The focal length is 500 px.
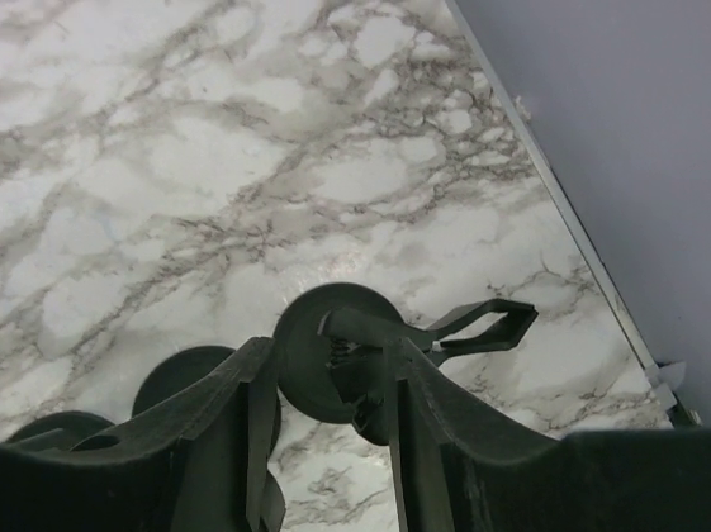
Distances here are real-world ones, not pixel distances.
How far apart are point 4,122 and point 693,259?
1.790 feet

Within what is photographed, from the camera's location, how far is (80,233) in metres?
0.383

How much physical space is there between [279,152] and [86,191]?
154 mm

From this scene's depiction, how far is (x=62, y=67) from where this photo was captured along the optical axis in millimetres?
401

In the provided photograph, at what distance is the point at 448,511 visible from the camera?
2.28 inches

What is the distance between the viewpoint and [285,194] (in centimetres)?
40.7

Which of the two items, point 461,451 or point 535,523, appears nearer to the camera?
point 535,523

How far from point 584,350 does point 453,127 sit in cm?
22.0

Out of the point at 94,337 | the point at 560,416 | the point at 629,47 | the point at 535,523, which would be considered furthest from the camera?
the point at 560,416

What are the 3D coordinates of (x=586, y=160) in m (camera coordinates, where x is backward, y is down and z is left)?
(-0.431, -0.091, -0.198)

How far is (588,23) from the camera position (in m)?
0.370

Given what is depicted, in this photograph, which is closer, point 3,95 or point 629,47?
point 629,47

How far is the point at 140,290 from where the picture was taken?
1.254 feet

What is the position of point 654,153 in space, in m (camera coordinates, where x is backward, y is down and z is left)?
(-0.368, -0.083, -0.220)

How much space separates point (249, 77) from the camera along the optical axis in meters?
0.418

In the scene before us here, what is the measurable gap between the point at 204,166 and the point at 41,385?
20.8 cm

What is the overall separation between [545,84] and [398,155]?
0.474ft

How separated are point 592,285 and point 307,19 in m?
0.335

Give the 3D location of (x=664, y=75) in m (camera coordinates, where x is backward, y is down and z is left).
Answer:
(-0.333, -0.127, -0.205)

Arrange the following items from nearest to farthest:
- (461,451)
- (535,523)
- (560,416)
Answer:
1. (535,523)
2. (461,451)
3. (560,416)

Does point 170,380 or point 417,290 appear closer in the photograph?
point 170,380

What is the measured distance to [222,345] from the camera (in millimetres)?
383

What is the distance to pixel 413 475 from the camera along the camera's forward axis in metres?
0.091
